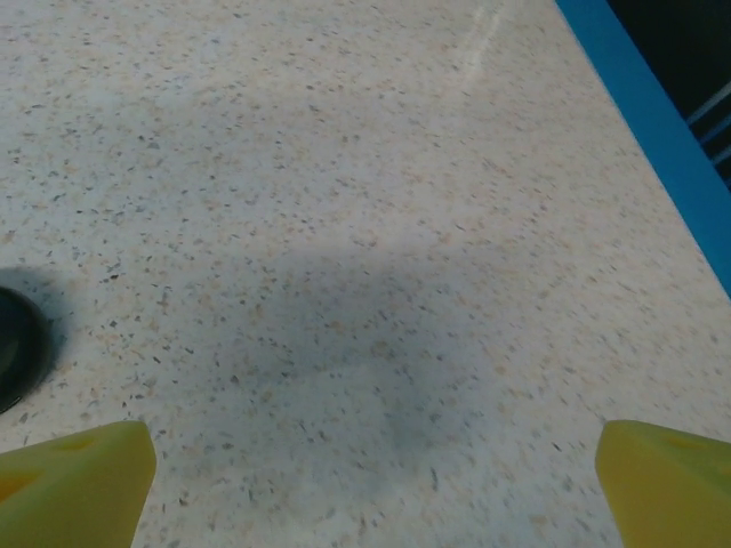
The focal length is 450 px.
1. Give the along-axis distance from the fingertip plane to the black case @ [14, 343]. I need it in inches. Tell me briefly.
I'd say 2.0 in.
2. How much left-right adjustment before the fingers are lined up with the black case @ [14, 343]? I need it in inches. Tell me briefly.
Maybe 4.6 in left.
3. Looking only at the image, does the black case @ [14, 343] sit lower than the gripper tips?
No.
